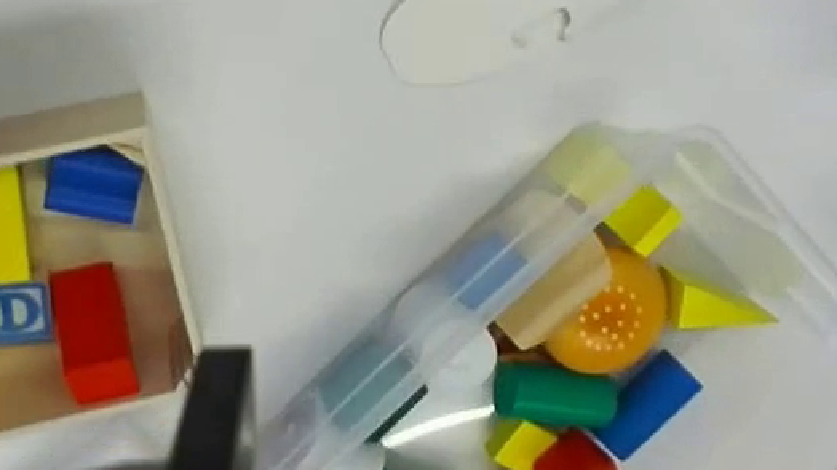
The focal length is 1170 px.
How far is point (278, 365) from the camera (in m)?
0.62
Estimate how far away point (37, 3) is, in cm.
53.0
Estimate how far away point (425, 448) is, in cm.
65.5
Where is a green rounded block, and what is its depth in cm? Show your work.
Pixel: (547, 395)
Endpoints: (494, 387), (617, 406)
Span in pixels = sqrt((617 - 494)^2 + (406 - 387)^2) = 124 px
Real span: about 6.7 cm
Depth = focal length * real span / span in pixels = 1170 * 6.7 / 124 = 63.2 cm
